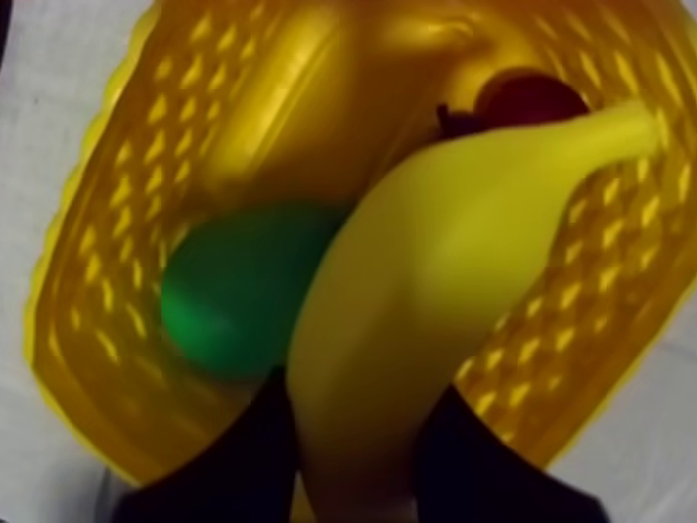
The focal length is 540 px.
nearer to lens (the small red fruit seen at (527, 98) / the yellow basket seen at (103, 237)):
the yellow basket
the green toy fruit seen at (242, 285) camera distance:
18.7 centimetres
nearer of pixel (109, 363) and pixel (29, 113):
pixel (109, 363)
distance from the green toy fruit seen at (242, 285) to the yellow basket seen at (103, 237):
5.2 centimetres
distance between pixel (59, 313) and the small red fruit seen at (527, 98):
17.8 centimetres
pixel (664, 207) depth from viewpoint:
16.9 centimetres
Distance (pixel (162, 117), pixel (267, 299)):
7.2 centimetres
